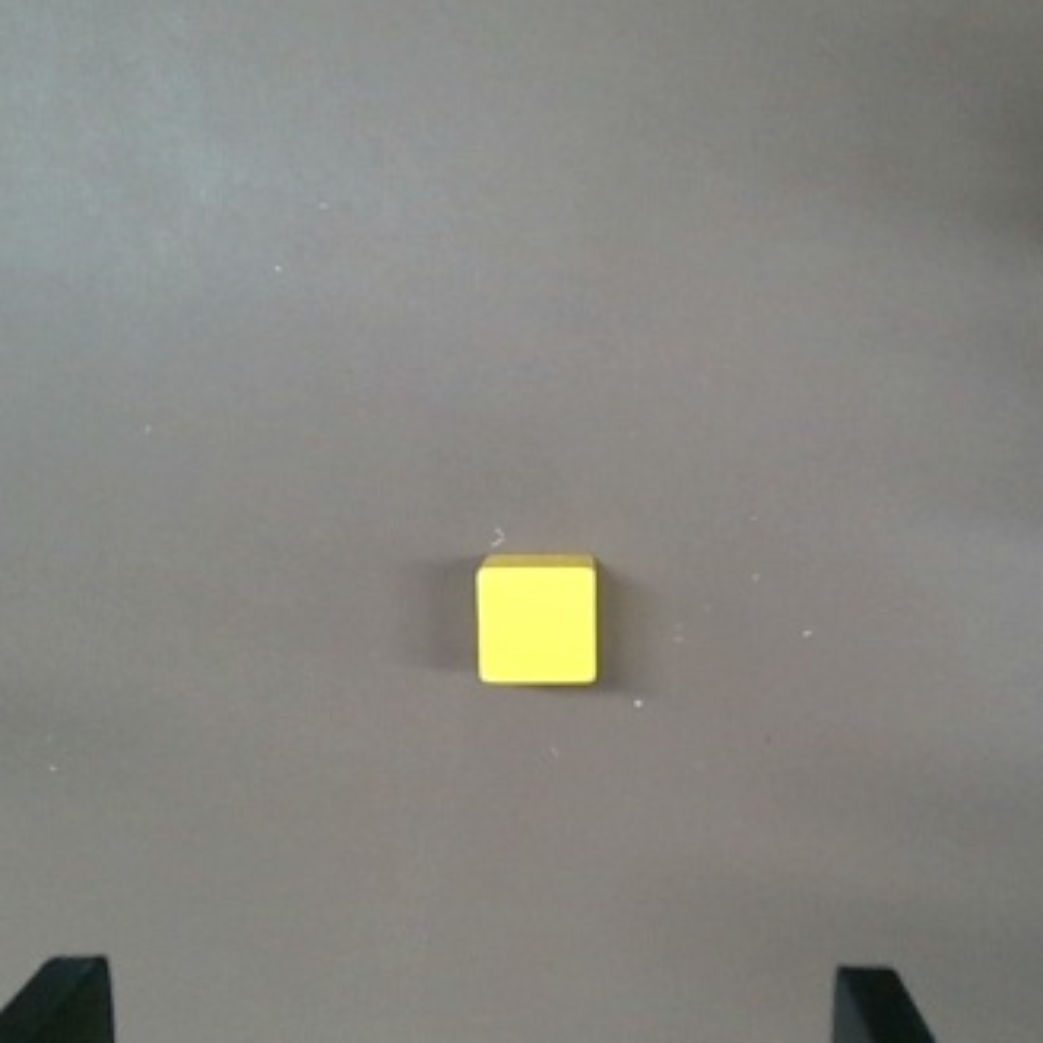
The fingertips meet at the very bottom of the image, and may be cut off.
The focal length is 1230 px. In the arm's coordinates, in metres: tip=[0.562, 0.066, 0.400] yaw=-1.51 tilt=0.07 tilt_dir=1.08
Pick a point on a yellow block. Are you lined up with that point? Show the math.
Yellow block: pixel (534, 622)
Where the gripper would land: (580, 624)
Offset right in the image ≈ -0.019 m
Offset up in the image ≈ 0.000 m
Image right, in the arm's axes = (cos(yaw), sin(yaw)) = (cos(-1.51), sin(-1.51)) = (0.061, -0.998)
Image up, in the arm's axes = (-sin(yaw), cos(yaw)) = (0.998, 0.061)
Move = offset right * image right + offset up * image up = -0.019 * (0.061, -0.998) + 0.000 * (0.998, 0.061) = (-0.001, 0.019) m
New position = tip + move = (0.562, 0.066) + (-0.001, 0.019) = (0.561, 0.085) m
Length of the move = sqrt((-0.001)^2 + 0.019^2) = 0.019 m
Lined up (within 0.02 m)? 0.019 < 0.02, so yes
